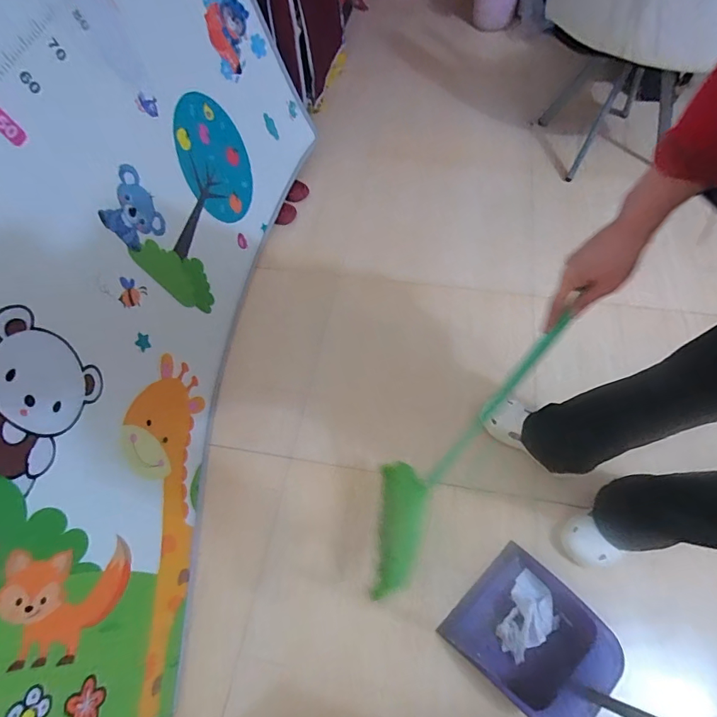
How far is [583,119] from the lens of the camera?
5.337 ft

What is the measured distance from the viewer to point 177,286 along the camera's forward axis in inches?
41.49

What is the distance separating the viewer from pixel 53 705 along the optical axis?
24.74 inches

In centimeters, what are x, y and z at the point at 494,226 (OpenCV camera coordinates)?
(55.7, -53.9, 171.6)

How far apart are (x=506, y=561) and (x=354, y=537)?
0.34 m

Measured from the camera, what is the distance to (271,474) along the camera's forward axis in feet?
3.46

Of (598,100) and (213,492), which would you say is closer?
(213,492)

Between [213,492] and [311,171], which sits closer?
[213,492]

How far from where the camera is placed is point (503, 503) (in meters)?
0.97

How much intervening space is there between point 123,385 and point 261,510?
0.43 meters

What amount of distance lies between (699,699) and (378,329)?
1.17 meters

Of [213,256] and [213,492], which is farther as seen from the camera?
[213,256]

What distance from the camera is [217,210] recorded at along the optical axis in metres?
1.23

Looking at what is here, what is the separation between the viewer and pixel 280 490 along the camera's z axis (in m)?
1.04

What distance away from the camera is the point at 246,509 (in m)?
1.01

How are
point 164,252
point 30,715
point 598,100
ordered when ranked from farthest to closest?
point 598,100
point 164,252
point 30,715

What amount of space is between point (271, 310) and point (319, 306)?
151 millimetres

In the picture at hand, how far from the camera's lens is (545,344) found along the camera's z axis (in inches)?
23.66

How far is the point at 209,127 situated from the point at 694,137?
1.15 meters

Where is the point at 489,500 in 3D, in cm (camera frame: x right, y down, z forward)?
(30.4, 33.0, 97.8)

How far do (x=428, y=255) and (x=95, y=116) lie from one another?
46.44 inches

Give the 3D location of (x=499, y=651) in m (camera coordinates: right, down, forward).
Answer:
(0.278, 0.576, 0.825)

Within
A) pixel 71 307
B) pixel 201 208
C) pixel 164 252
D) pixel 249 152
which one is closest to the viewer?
pixel 71 307
